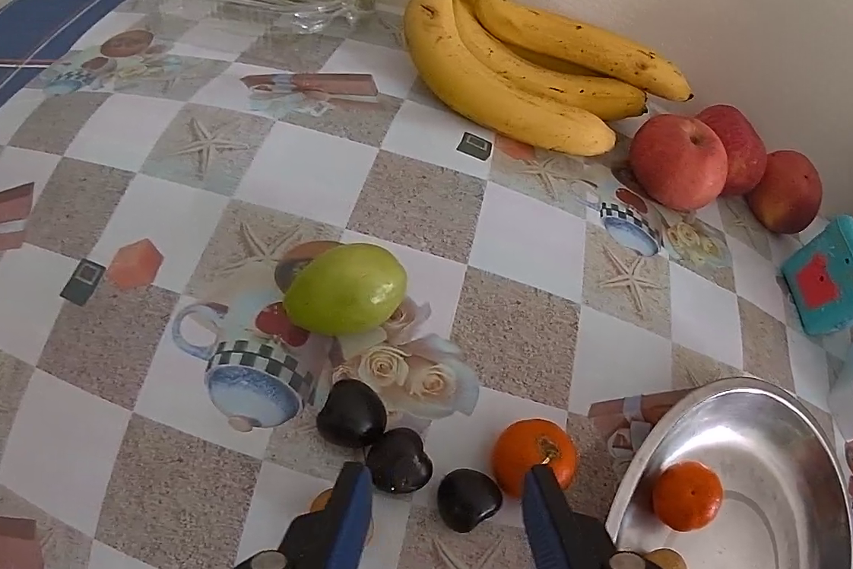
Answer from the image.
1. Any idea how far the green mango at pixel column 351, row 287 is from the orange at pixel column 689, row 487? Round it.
18 cm
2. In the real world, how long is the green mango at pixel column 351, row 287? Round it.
5 cm
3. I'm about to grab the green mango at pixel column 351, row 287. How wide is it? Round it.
4 cm
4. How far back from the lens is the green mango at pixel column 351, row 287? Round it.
19 cm
